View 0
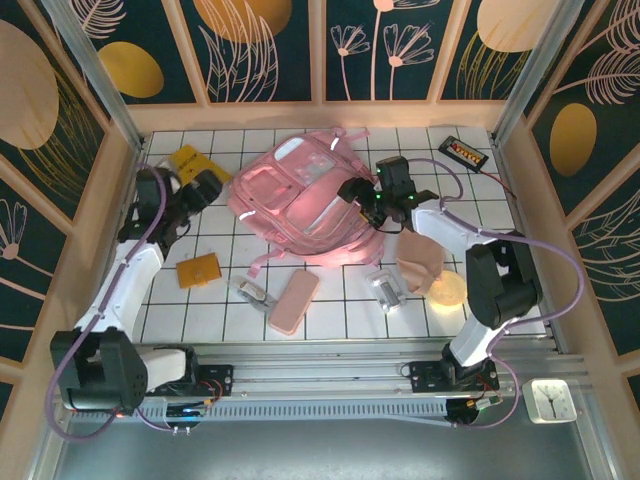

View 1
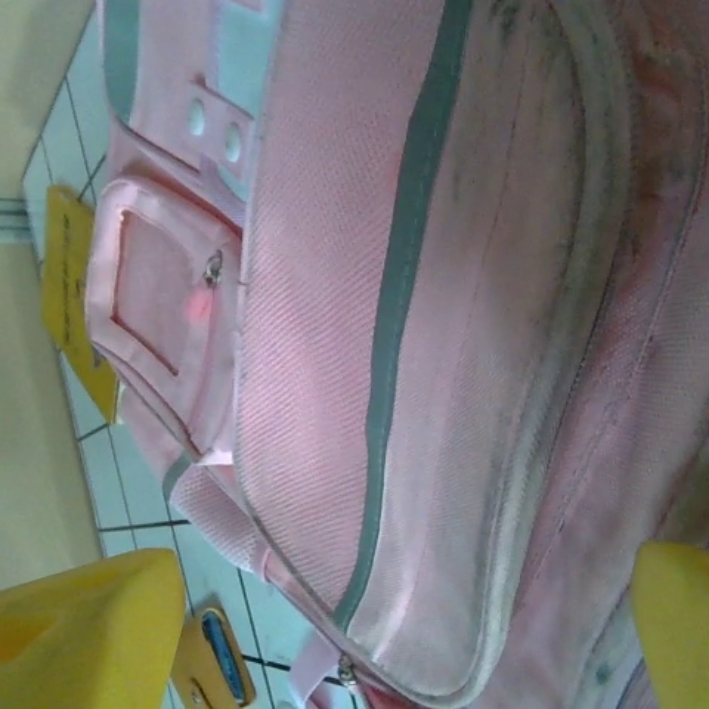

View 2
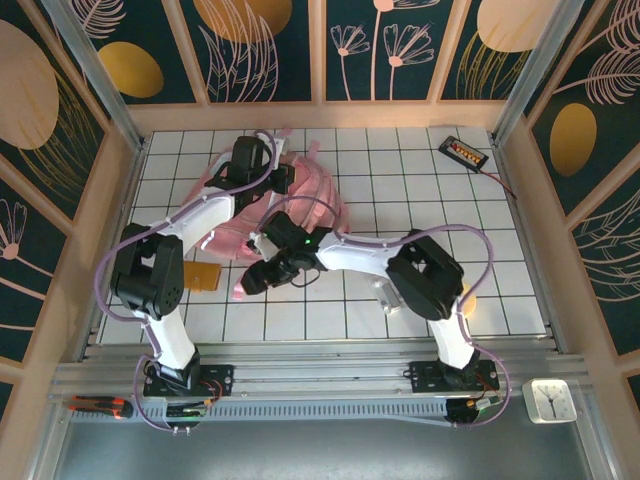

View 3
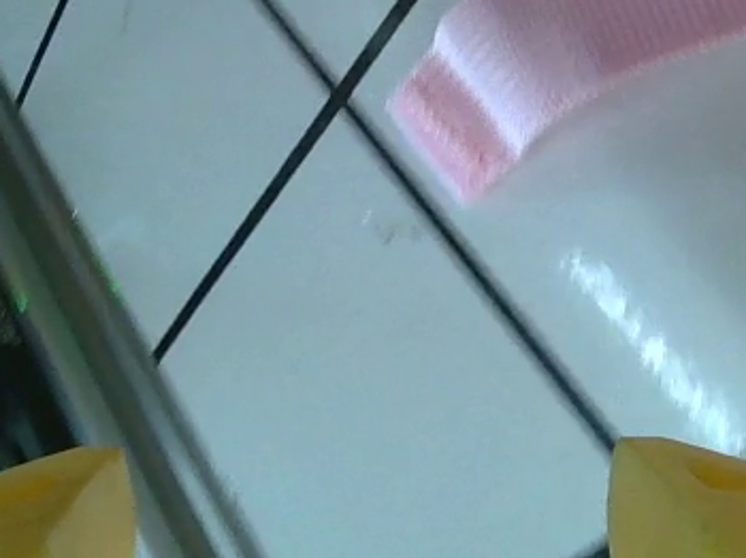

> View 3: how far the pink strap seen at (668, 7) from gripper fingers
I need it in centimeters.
8.6 cm
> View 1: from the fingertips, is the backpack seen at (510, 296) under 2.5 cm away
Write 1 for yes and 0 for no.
0
